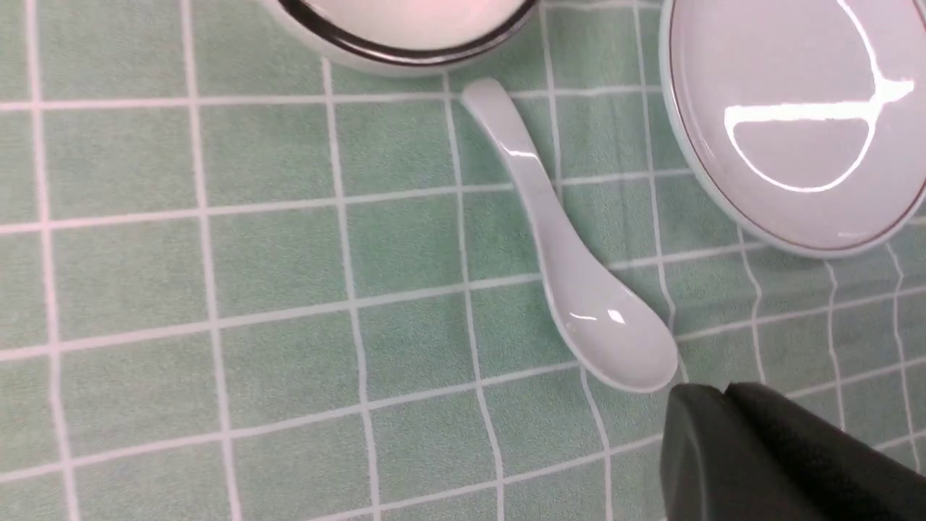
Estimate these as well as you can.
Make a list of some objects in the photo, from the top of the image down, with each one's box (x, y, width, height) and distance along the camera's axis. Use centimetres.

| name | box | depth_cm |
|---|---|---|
| green checkered tablecloth | [0, 0, 926, 521] | 23.5 |
| white plate | [660, 0, 266, 258] | 32.9 |
| white bowl | [262, 0, 276, 77] | 21.3 |
| white ceramic spoon | [462, 79, 216, 314] | 27.4 |

